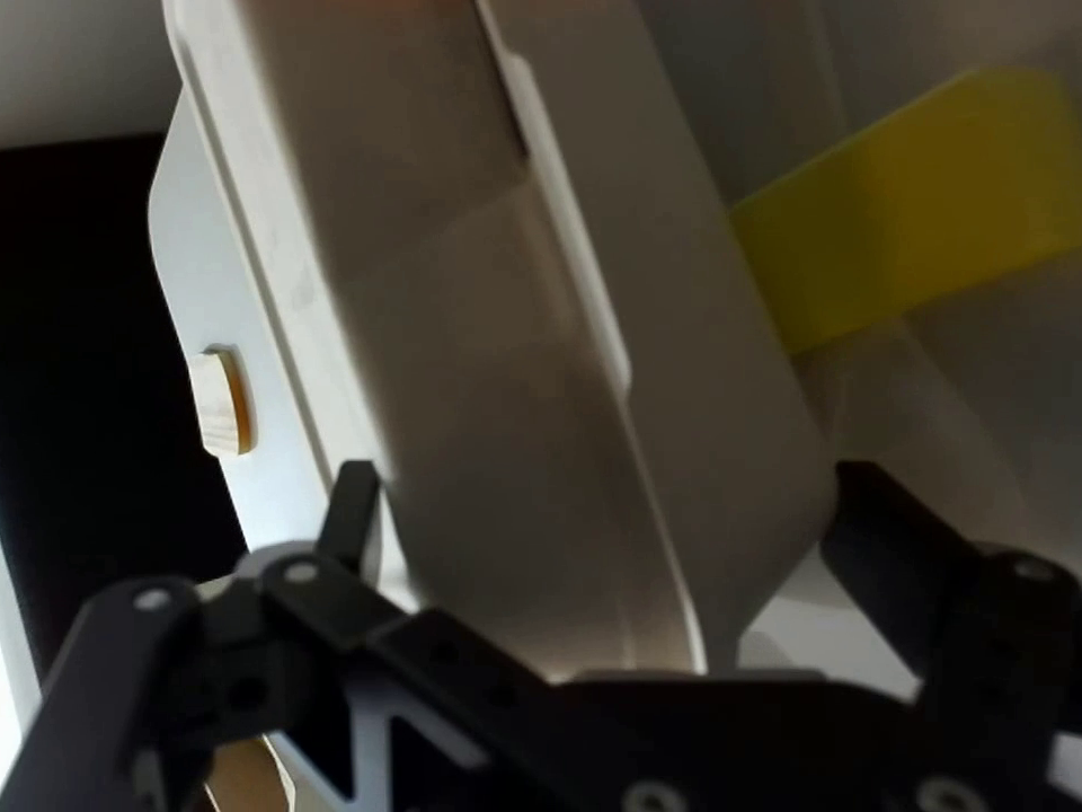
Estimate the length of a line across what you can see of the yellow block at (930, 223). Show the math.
True span ≈ 3.1 cm
Edges: (888, 115), (957, 292)
Span in pixels = √((957 - 888)² + (292 - 115)²) = 190 px
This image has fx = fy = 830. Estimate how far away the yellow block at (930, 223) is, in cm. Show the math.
Depth = focal length × true span / span in pixels = 830 × 3.1 / 190 = 13.5 cm
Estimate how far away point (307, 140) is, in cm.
13.5
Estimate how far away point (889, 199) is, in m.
0.14
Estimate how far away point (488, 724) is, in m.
0.08
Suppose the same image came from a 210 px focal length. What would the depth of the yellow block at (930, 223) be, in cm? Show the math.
Depth = focal length × true span / span in pixels = 210 × 3.1 / 190 = 3.4 cm
